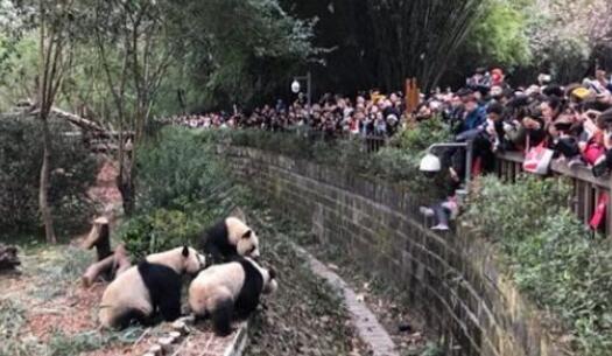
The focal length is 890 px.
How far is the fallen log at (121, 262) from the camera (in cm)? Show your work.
Endpoints: (120, 243), (123, 271)
True span ≈ 29.8 cm
Span in pixels = √((123 - 120)² + (271 - 243)²) = 28 px
Depth = focal length × true span / span in pixels = 890 × 29.8 / 28 = 947.2 cm
